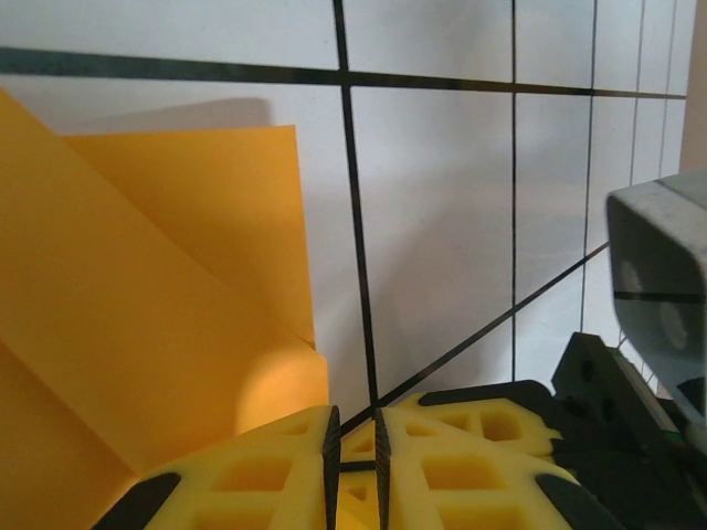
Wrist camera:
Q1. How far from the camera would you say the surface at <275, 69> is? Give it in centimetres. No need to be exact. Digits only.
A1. 10

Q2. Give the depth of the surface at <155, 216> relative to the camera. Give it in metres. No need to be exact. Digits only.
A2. 0.08

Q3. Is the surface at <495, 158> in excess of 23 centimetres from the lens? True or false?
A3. False.

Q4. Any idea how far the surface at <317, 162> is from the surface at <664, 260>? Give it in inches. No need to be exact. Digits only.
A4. 3

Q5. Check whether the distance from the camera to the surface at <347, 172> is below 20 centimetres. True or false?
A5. True.

